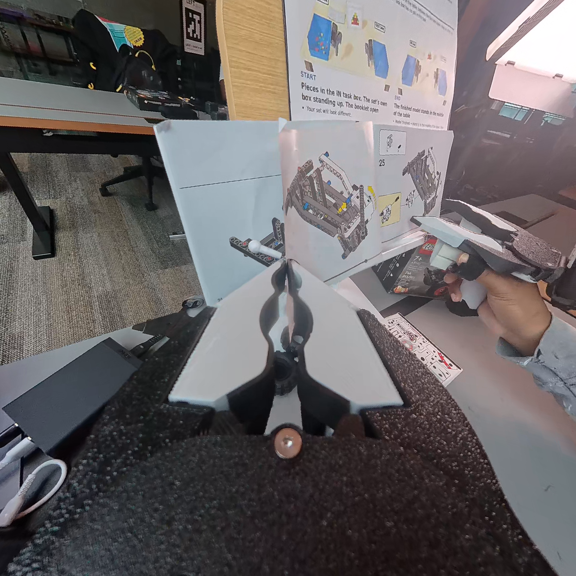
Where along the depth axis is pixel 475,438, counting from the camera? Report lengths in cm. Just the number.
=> 5.6
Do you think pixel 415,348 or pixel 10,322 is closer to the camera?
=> pixel 415,348
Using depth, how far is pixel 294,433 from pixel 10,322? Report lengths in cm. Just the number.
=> 149.5
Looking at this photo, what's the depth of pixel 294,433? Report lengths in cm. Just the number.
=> 5.4
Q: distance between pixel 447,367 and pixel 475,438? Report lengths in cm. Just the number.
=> 40.9
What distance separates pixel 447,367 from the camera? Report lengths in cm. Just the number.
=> 39.2
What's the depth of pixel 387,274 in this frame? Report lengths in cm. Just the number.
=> 50.6
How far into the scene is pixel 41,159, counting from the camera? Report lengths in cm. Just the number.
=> 207.9
